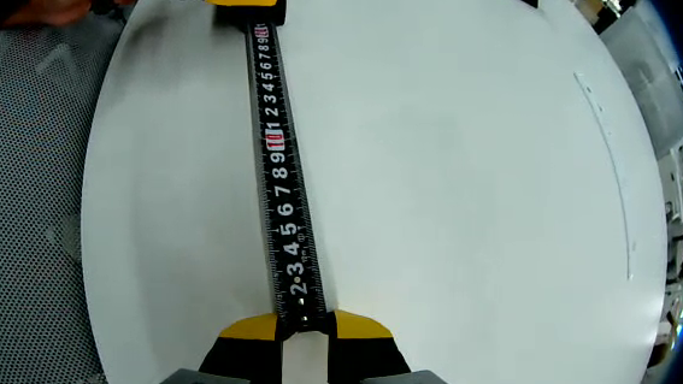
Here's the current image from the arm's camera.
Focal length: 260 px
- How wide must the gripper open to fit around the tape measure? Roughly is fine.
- 2 centimetres
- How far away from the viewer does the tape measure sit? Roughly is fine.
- 11 centimetres
